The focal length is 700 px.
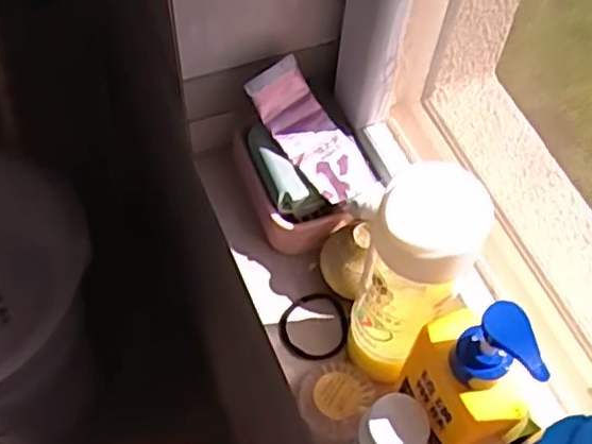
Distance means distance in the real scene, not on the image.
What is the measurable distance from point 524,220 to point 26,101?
83.5 centimetres

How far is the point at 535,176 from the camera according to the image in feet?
2.202

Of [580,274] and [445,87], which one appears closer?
[580,274]

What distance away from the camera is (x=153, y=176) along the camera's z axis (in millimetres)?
1078

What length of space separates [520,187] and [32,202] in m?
0.734

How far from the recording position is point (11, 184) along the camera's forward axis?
1045mm

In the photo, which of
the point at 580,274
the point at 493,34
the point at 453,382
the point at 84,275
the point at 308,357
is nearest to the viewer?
the point at 453,382

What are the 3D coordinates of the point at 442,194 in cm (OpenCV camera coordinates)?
(7.5, -1.4, 35.8)

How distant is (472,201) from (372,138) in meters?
0.223

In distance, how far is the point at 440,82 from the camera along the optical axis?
2.350 feet

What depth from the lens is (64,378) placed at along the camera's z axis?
1108 millimetres

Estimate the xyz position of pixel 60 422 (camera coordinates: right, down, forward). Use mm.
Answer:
(-402, 341, 1183)

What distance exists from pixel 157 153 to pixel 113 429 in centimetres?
49.8

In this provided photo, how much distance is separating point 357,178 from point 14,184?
694 mm

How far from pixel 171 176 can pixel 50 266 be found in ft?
0.786

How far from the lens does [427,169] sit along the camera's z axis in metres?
0.366

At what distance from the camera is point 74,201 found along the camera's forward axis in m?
1.078

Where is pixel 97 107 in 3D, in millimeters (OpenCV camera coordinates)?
(-336, -193, 1173)

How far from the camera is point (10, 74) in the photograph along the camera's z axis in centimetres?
107.2

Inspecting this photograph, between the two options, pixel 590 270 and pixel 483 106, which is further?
pixel 483 106

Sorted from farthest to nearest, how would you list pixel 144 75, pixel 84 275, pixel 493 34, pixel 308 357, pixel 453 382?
pixel 84 275, pixel 144 75, pixel 493 34, pixel 308 357, pixel 453 382

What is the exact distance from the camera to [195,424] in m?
1.176

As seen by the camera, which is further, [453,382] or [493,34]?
[493,34]
